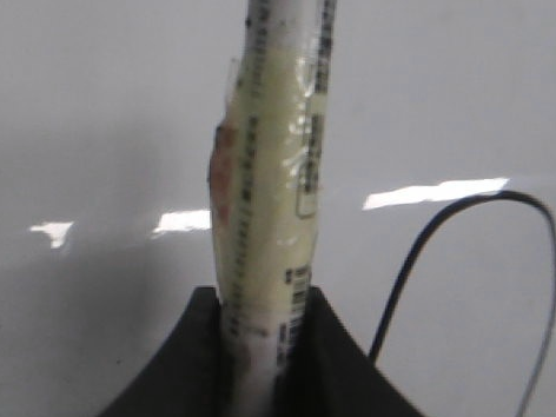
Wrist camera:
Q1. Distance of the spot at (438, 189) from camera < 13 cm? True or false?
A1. false

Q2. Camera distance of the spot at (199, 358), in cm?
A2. 8.6 cm

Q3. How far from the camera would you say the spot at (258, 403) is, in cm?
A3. 9.8 cm

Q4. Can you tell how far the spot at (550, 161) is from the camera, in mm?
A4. 237 mm

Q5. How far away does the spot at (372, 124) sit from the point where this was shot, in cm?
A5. 20.0 cm

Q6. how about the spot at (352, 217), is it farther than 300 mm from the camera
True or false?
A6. false

